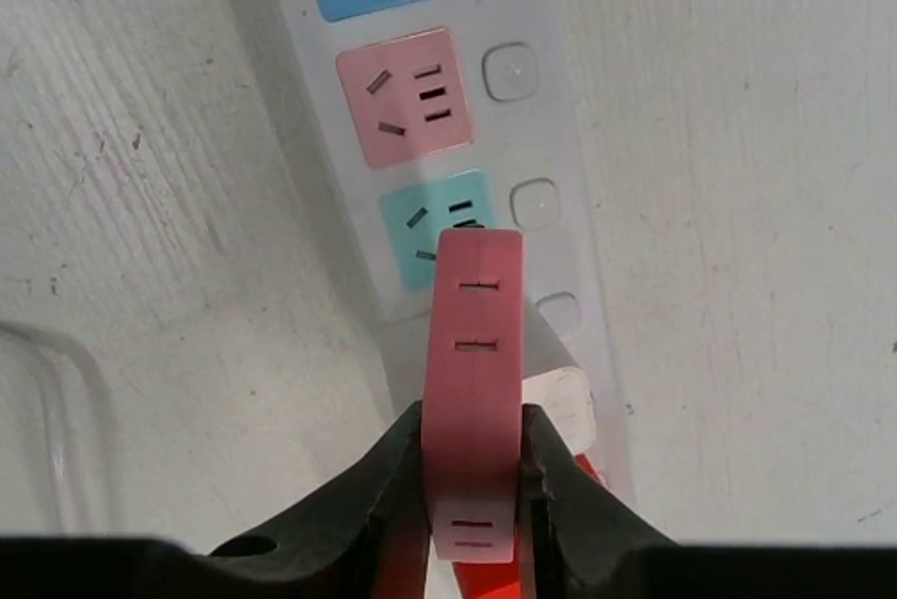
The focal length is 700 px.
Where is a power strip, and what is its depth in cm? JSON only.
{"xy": [418, 6], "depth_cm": 19.8}
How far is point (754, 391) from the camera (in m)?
0.329
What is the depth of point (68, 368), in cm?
24.2
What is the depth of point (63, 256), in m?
0.225
